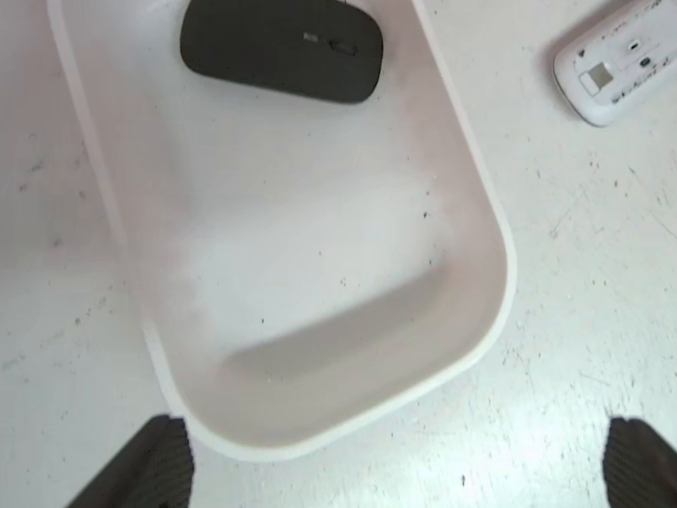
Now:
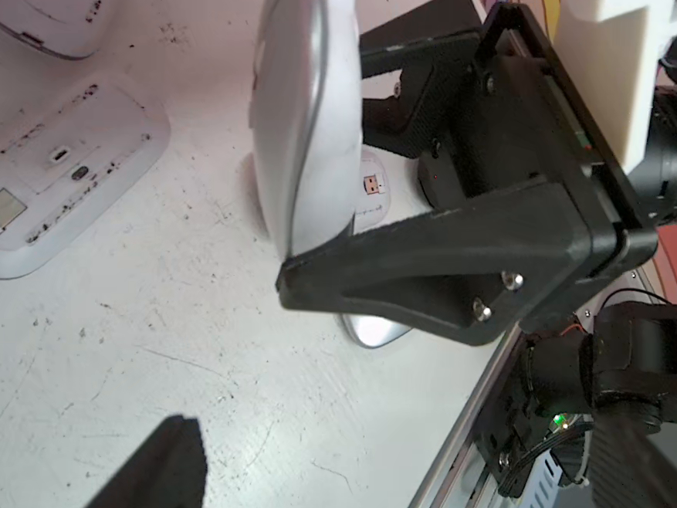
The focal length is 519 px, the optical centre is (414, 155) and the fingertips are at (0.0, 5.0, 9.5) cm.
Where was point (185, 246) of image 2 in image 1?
out of view
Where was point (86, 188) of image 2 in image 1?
[649, 73]
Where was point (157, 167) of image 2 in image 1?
out of view
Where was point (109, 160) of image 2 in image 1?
[665, 55]
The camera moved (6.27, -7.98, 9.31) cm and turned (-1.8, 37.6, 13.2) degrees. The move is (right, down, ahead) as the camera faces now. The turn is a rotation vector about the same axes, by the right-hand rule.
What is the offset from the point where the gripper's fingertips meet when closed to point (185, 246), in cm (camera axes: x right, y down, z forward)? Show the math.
Match in image 1: out of view, so can't triangulate
Depth by eye: about 30.2 cm
Right of the camera: about -13.4 cm
Down from the camera: about 5.0 cm
Offset = (right, down, depth) - fingertips = (-13.4, 5.0, 30.2) - (0.0, 5.0, 9.5) = (-13.4, 0.0, 20.7) cm
Between the fingers? no
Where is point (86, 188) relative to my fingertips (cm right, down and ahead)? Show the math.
Match in image 1: (649, 73)
Lens distortion: small
Corrected for the turn = (649, 73) rotated by (1.8, -37.6, -13.2) degrees = (269, 51)
Disparity in x = 269 - 86 = 183 px
Pixels from centre = 269 - 414 = -145 px
Depth = (focal length * move right - pixels from centre * move ahead) / disparity = (519 * 6.27 - (-145) * 9.31) / 183 = (3254.13 - (-1349.95)) / 183 = 4604.08 / 183 = 25.2 cm
Right of the camera = (x - centre x) * depth / focal length = (86 - 414) * 25.2 / 519 = -15.9 cm
Down from the camera = (y - centre y) * depth / focal length = (188 - 155) * 25.2 / 519 = 1.6 cm
Offset = (right, down, depth) - fingertips = (-15.9, 1.6, 25.2) - (0.0, 5.0, 9.5) = (-15.9, -3.4, 15.7) cm
Between the fingers? no
